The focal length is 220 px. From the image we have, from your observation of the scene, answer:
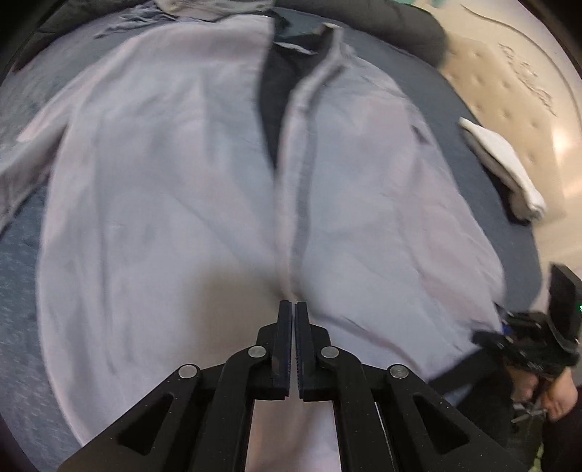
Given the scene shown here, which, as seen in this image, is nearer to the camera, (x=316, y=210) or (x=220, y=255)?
(x=220, y=255)

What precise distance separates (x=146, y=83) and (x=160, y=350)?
0.922 feet

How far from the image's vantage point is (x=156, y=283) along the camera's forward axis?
131mm

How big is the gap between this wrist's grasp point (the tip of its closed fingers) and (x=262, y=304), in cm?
3.2

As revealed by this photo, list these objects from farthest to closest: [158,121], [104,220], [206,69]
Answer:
[206,69] > [158,121] > [104,220]

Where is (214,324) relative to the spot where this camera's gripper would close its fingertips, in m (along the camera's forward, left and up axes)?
(0.007, 0.052, -0.017)

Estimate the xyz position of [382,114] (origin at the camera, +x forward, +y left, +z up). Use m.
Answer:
(0.267, -0.132, 0.196)

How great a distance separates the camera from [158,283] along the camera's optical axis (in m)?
0.132

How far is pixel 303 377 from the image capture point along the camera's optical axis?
2.82 inches

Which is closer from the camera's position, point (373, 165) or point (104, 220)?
point (104, 220)

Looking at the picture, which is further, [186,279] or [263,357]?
[186,279]

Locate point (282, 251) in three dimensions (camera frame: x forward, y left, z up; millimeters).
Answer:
(170, 7, -3)

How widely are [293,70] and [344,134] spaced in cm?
13.1

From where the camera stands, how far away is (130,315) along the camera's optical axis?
0.388ft

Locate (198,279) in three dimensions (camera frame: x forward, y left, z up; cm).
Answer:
(14.3, 6.4, -2.2)

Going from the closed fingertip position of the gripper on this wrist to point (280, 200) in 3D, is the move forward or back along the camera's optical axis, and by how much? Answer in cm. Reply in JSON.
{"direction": "forward", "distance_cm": 5.1}

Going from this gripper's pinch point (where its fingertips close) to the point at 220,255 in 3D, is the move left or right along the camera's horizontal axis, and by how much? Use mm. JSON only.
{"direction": "left", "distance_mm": 51}

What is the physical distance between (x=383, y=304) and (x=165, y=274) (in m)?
0.181

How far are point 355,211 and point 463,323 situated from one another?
218mm

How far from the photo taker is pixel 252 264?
6.26 inches

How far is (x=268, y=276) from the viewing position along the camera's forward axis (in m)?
0.161

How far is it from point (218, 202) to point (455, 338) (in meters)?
0.314

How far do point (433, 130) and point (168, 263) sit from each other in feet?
1.805

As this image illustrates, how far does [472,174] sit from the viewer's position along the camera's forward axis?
15.10 inches

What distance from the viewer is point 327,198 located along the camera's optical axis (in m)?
0.198

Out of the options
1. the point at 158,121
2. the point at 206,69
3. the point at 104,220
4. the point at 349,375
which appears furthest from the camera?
the point at 206,69

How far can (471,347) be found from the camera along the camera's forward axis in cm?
21.9
